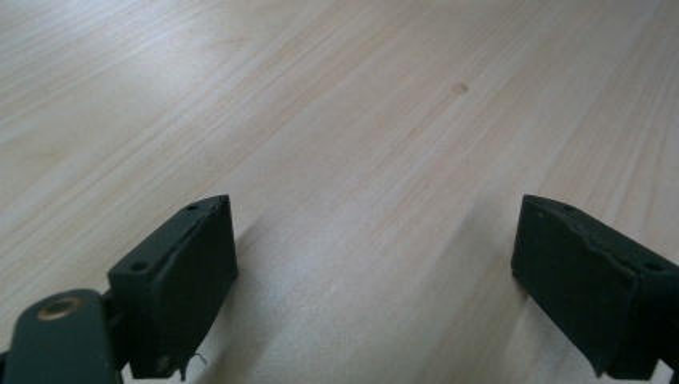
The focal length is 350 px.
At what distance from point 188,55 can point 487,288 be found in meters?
0.14

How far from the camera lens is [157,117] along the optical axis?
130 millimetres

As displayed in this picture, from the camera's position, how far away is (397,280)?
98 millimetres

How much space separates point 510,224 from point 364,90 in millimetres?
71

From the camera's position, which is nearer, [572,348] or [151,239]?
[151,239]

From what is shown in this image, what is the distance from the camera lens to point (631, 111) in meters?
0.13

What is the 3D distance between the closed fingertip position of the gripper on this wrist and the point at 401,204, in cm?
1.0

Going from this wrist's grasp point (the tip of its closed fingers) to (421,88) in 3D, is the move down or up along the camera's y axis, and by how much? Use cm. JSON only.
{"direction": "up", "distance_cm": 4.7}

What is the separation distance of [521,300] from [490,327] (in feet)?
0.04

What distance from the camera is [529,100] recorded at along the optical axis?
0.13 metres

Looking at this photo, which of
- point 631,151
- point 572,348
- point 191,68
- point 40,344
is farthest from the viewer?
point 191,68

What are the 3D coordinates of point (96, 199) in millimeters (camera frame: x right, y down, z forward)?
(-80, 3, 114)

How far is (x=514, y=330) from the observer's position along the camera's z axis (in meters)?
0.09

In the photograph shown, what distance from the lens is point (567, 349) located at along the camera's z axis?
89 mm

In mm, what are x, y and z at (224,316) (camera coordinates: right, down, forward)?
(-31, 34, 95)

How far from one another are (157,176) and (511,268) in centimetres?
11.6

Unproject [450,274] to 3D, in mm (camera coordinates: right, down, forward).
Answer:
(32, 24, 99)

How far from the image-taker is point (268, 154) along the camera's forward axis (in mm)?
121

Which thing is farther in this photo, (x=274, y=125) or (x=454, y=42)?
(x=454, y=42)

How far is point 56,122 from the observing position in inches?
5.09

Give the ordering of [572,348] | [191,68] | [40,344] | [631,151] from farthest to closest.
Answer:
[191,68] > [631,151] > [572,348] > [40,344]

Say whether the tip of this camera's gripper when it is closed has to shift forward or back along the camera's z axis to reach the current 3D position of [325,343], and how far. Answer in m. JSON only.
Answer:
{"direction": "back", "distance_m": 0.022}

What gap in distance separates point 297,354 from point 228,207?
42 millimetres

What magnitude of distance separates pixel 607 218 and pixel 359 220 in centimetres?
7.7

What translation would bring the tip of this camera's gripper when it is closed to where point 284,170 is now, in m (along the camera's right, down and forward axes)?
(-0.029, -0.014, 0.005)

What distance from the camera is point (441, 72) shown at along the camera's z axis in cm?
13.9
